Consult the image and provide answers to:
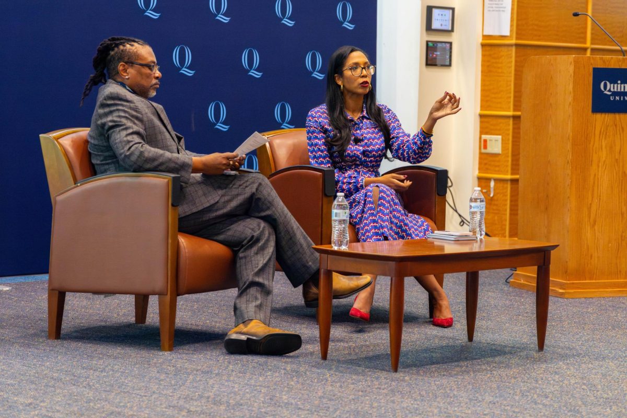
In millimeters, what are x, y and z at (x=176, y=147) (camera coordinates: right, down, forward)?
(-547, -245, 5985)

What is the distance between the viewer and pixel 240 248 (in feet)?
18.7

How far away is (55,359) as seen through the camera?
5080mm

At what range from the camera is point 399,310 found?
188 inches

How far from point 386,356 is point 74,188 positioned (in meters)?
1.33

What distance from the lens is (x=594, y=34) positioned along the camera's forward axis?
10.2 meters

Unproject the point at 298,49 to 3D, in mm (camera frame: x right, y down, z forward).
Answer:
(-97, -1003, 9457)

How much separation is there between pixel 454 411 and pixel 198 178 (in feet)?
6.80

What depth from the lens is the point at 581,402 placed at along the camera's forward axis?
4.28 meters

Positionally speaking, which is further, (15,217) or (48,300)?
(15,217)

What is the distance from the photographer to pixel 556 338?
19.1ft

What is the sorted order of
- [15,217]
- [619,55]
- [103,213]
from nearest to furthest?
[103,213] → [15,217] → [619,55]

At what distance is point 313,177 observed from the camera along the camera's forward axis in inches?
259

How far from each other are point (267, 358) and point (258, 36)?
4309 mm

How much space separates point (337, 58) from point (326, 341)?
2.33 meters

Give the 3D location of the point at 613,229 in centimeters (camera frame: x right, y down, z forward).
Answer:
(153, 10, 768)

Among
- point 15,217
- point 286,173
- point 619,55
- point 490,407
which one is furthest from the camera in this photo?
point 619,55

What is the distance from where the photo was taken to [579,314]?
6.74 m

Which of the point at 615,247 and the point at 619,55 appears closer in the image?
the point at 615,247

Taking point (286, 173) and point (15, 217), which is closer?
point (286, 173)

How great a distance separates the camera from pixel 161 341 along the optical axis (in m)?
5.48

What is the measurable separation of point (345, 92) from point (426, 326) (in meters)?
1.45

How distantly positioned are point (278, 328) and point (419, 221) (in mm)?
879
